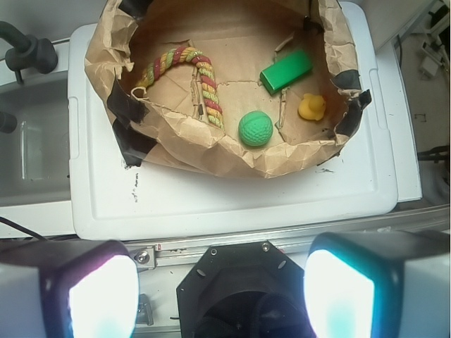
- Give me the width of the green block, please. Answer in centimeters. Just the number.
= 3.2
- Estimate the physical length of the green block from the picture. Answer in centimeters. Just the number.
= 6.7
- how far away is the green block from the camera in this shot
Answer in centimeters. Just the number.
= 28.5
